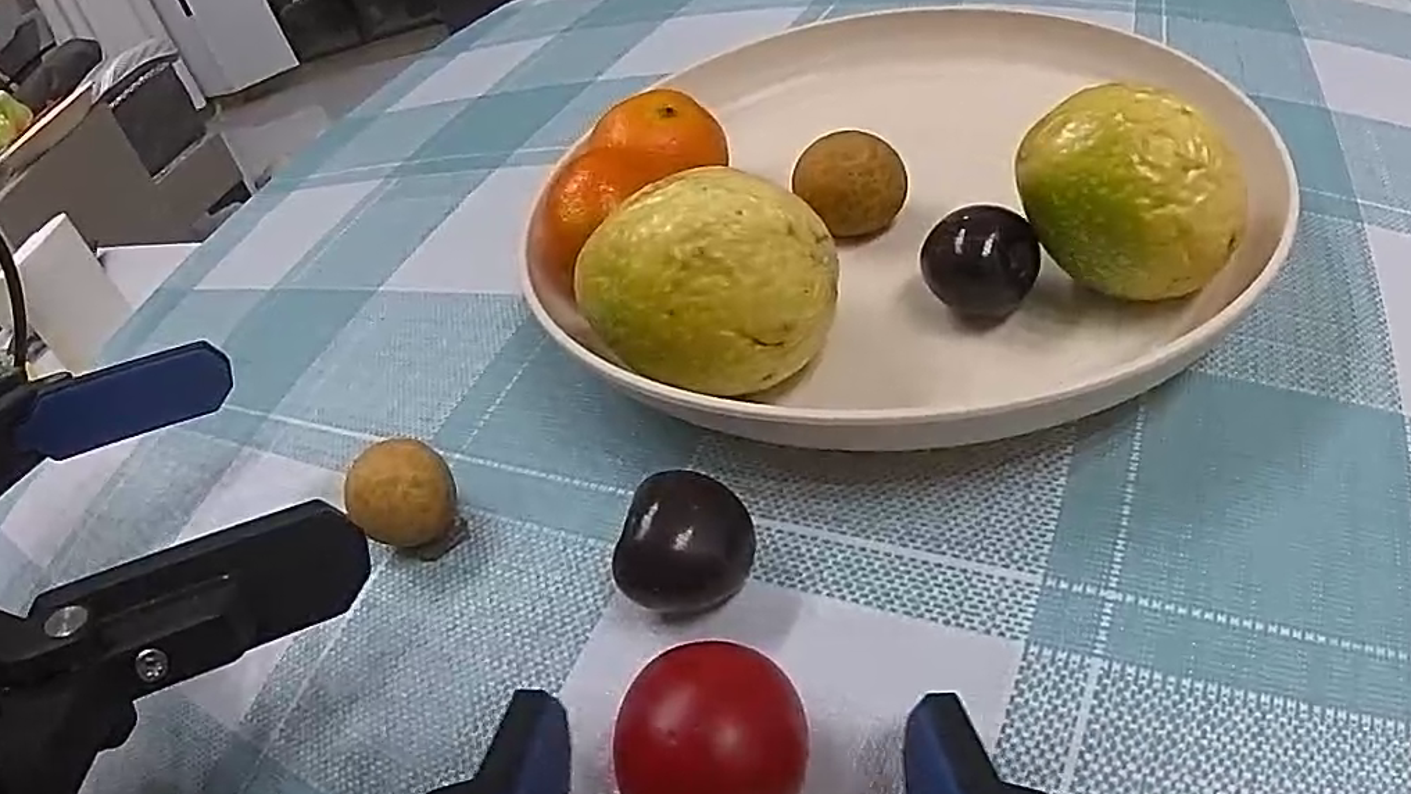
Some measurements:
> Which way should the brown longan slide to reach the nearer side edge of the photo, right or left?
Left.
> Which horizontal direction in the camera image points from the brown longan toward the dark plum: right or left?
Right.
